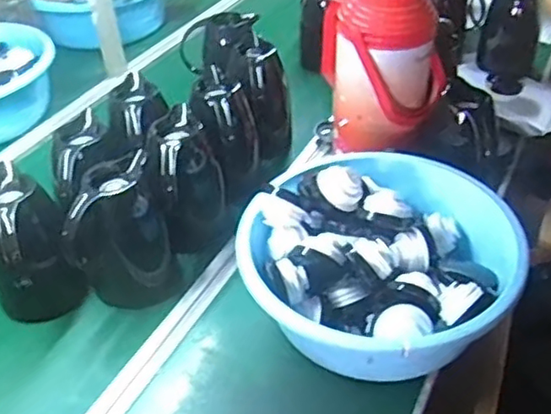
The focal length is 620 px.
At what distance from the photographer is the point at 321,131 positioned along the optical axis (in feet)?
4.119

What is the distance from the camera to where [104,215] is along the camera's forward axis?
0.846 meters

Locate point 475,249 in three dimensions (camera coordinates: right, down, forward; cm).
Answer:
(30.1, 6.4, 92.9)

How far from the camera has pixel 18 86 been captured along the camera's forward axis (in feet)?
4.149

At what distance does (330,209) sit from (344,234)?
41 mm

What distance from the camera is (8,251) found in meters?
0.796

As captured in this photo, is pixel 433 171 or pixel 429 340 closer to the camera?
pixel 429 340

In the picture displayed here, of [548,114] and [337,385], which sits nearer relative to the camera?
[337,385]

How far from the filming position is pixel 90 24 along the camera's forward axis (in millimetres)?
1412

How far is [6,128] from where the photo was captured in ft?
4.209

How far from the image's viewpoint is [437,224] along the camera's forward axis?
922mm

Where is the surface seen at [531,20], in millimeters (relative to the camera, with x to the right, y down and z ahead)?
(590, -430, 1420)

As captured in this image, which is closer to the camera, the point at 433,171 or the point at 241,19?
the point at 433,171

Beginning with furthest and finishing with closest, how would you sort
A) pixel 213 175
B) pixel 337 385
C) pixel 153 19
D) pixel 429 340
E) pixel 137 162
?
pixel 153 19 > pixel 213 175 > pixel 137 162 > pixel 337 385 > pixel 429 340

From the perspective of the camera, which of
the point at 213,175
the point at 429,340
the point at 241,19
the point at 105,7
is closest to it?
the point at 429,340

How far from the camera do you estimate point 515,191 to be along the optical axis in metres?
1.160

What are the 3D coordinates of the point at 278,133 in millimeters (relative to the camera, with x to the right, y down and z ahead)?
(5, -143, 1200)

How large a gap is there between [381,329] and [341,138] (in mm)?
438

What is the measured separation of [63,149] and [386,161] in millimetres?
488

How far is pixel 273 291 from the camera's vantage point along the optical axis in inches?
30.16

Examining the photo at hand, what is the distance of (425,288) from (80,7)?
40.92 inches

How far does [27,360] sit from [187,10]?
115.2 cm

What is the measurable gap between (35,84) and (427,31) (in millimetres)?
831
